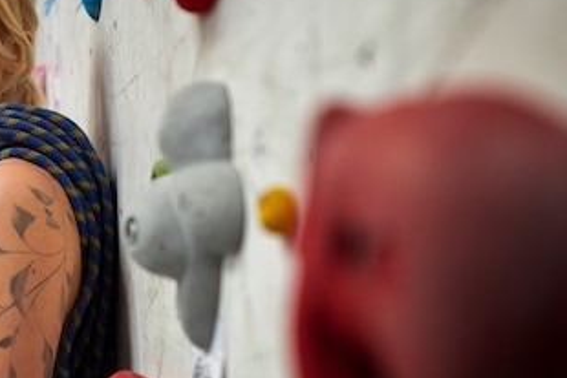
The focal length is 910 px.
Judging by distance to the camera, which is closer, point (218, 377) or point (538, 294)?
point (538, 294)

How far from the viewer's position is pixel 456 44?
369 millimetres

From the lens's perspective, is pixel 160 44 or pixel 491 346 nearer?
pixel 491 346

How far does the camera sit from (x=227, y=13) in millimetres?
633

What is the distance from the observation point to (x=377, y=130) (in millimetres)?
280

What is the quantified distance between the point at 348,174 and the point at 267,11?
0.99ft

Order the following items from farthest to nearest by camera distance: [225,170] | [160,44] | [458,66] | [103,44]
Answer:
[103,44] > [160,44] > [225,170] > [458,66]

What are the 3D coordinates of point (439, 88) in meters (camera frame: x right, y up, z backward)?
(0.06, 0.04, -0.37)

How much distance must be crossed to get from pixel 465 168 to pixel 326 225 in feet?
0.18

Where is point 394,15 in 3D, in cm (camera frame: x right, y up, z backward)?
(5, 8, -41)

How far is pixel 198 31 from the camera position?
700 mm

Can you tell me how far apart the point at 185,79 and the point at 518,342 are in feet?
1.76

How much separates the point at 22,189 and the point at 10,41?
0.32 metres

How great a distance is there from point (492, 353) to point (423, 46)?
0.18 metres

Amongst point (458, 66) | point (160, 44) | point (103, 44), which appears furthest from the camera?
point (103, 44)

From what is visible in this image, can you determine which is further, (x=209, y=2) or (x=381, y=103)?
(x=209, y=2)

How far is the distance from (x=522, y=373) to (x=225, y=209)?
365mm

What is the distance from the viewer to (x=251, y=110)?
59 centimetres

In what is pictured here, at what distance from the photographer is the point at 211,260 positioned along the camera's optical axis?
0.64 metres

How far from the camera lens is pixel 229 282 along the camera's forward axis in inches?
24.6

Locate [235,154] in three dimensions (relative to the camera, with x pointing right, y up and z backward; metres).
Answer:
(-0.03, 0.02, -0.61)

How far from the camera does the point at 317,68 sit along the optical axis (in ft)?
1.60

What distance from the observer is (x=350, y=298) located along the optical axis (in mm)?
279
